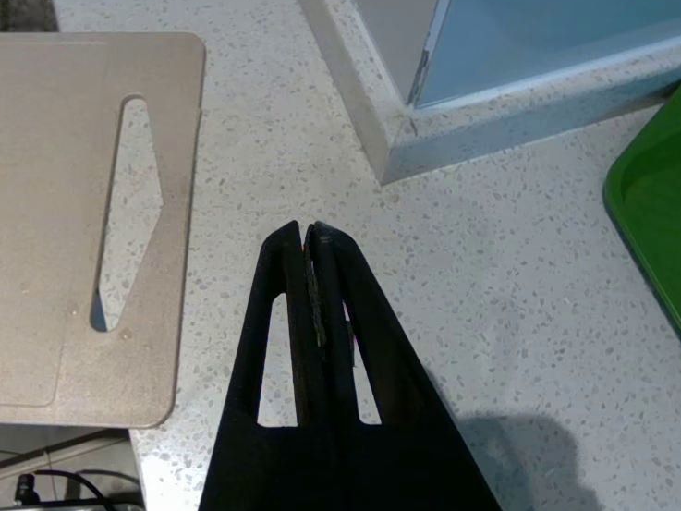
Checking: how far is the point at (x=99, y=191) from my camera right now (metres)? It's 0.361 m away.
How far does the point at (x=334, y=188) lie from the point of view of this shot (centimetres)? Approximately 37.8 cm.
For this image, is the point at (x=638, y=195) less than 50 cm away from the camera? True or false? true
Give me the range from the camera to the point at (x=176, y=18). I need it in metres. The depth is 0.417 m.
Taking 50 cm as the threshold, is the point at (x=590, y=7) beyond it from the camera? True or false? false
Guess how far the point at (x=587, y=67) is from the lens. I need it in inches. Roughly 14.6 in from the viewpoint.
